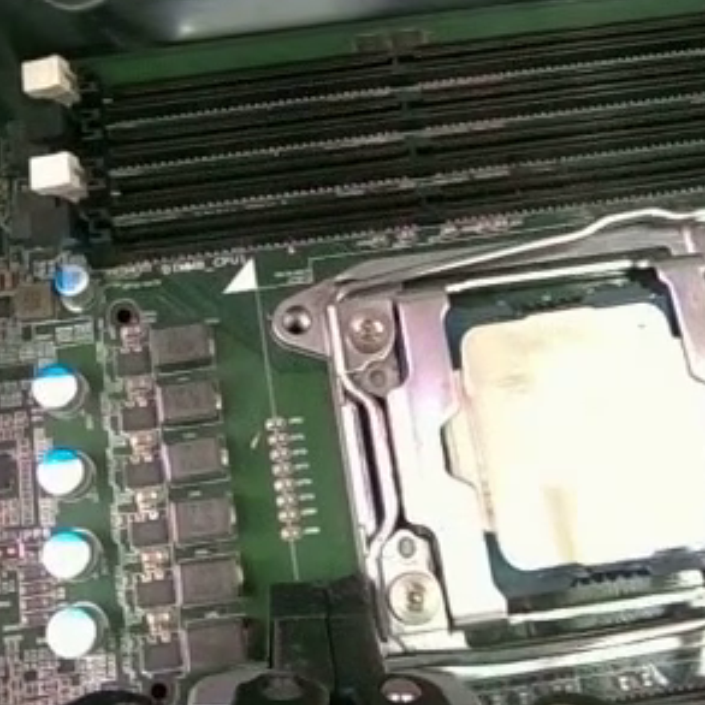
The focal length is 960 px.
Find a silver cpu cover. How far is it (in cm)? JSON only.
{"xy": [588, 463], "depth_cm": 16.4}
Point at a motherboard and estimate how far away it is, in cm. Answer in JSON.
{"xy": [95, 352], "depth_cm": 17.9}
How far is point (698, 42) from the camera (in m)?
0.20
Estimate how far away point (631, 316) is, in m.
0.17
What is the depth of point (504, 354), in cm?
17.0
